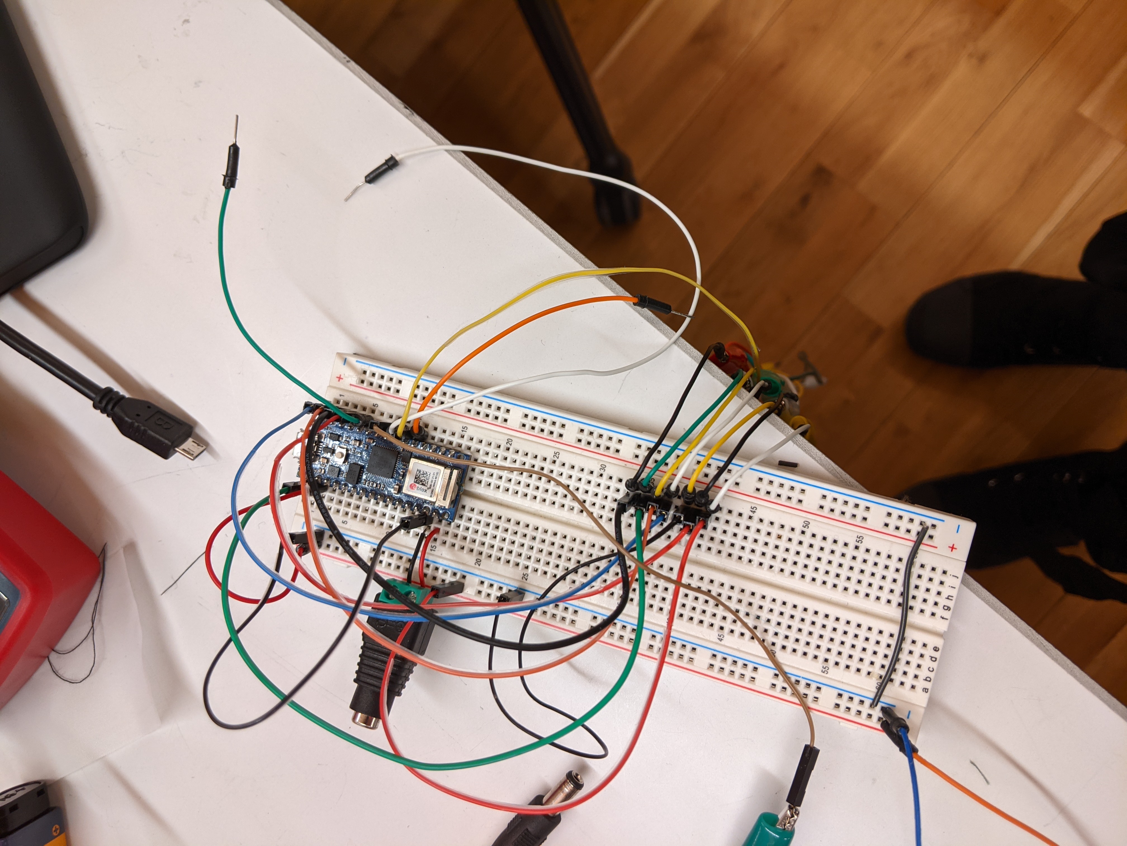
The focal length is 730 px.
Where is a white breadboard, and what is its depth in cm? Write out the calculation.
Position in the image: (738, 553)
Edge pixels: (328, 395), (941, 634)
Apparent size = √((941 − 328)² + (634 − 395)²) = 658 px
Physical size ≈ 16.6 cm
Distance = focal length × physical size / apparent size = 730 × 16.6 / 658 = 18.4 cm
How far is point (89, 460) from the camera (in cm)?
20.8
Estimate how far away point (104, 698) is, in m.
0.201
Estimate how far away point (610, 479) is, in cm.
18.6
